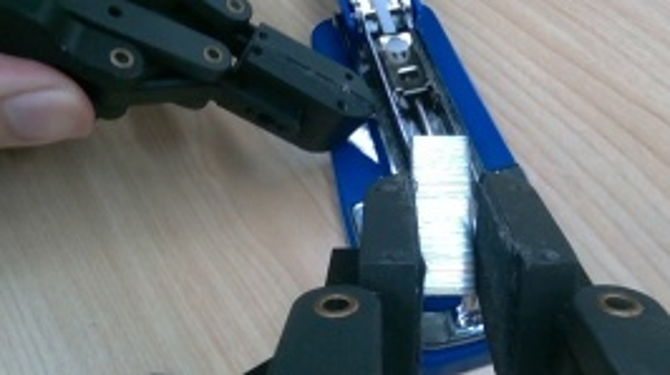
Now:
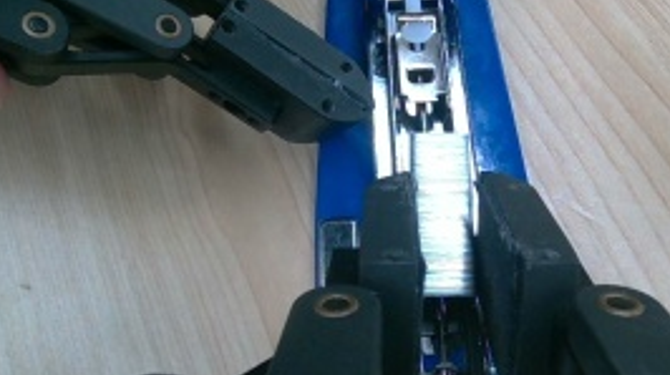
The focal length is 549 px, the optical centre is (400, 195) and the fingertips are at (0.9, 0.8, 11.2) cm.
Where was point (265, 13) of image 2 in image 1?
[281, 41]
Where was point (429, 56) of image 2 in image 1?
[411, 61]
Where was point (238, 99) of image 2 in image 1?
[269, 110]
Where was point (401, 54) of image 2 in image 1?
[388, 64]
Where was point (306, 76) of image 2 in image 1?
[320, 84]
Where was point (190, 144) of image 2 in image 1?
[218, 180]
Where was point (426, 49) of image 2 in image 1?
[407, 56]
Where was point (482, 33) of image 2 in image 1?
[445, 52]
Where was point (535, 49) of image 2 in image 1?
[487, 59]
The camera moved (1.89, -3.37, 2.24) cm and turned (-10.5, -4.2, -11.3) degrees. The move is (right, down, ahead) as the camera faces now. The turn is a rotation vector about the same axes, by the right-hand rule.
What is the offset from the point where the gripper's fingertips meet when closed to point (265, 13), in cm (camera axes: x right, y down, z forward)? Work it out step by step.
Same point in image 1: (281, 41)
Lens distortion: small
With the camera's turn undone = (281, 41) rotated by (10.5, 4.2, 11.3) degrees = (360, -90)
Disparity in y = -90 − 13 = -103 px
Pixels from centre = -90 − 195 = -285 px
Depth = (focal length × move down − pixels from centre × move ahead) ÷ disparity = (549 × (-3.37) − (-285) × 2.24) ÷ (-103) = (-1850.13 − (-638.4)) ÷ (-103) = -1211.73 ÷ (-103) = 11.8 cm
Right of the camera = (x − centre x) × depth ÷ focal length = (265 − 400) × 11.8 ÷ 549 = -2.9 cm
Down from the camera = (y − centre y) × depth ÷ focal length = (13 − 195) × 11.8 ÷ 549 = -3.9 cm
Offset = (right, down, depth) − fingertips = (-2.9, -3.9, 11.8) − (0.9, 0.8, 11.2) = (-3.8, -4.7, 0.6) cm
Between the fingers? no
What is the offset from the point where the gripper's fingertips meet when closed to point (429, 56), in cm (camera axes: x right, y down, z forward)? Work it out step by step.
Same point in image 1: (411, 61)
Lens distortion: small
With the camera's turn undone = (411, 61) rotated by (10.5, 4.2, 11.3) degrees = (492, -43)
Disparity in y = -43 − 56 = -99 px
Pixels from centre = -43 − 195 = -238 px
Depth = (focal length × move down − pixels from centre × move ahead) ÷ disparity = (549 × (-3.37) − (-238) × 2.24) ÷ (-99) = (-1850.13 − (-533.12)) ÷ (-99) = -1317.01 ÷ (-99) = 13.3 cm
Right of the camera = (x − centre x) × depth ÷ focal length = (429 − 400) × 13.3 ÷ 549 = 0.7 cm
Down from the camera = (y − centre y) × depth ÷ focal length = (56 − 195) × 13.3 ÷ 549 = -3.4 cm
Offset = (right, down, depth) − fingertips = (0.7, -3.4, 13.3) − (0.9, 0.8, 11.2) = (-0.2, -4.2, 2.1) cm
Between the fingers? no
